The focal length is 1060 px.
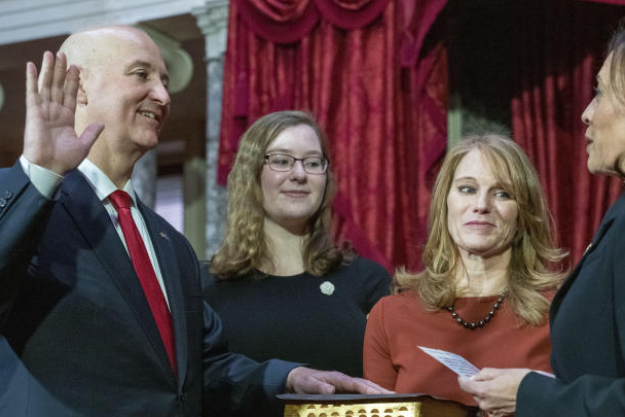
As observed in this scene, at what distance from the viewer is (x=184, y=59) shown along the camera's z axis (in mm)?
6362

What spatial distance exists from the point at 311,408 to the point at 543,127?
3815mm

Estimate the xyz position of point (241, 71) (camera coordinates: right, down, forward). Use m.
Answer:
(-0.37, -0.71, 5.54)

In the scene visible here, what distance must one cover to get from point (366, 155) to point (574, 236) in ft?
3.65

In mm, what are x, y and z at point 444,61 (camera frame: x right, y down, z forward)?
(640, -711, 5118)

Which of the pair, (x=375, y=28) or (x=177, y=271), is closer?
(x=177, y=271)

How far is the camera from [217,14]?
5.85 meters

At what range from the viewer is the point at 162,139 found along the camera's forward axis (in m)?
9.06

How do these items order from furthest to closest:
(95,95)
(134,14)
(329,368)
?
(134,14), (329,368), (95,95)

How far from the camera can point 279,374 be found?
2.40 metres

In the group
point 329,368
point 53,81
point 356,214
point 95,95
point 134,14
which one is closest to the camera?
point 53,81

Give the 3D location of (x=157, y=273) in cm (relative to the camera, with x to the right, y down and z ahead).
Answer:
(-32, 13, 217)

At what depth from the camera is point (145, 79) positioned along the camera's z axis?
2331 millimetres

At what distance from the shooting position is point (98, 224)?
2.05m

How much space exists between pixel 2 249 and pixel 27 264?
2.4 inches

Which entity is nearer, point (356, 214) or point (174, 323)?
point (174, 323)

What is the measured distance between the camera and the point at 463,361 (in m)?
1.79

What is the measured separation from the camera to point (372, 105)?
5276mm

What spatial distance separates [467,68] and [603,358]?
4231mm

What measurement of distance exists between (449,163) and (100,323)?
0.96m

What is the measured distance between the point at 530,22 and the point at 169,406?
405cm

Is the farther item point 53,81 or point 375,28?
point 375,28

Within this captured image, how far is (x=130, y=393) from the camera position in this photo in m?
1.94
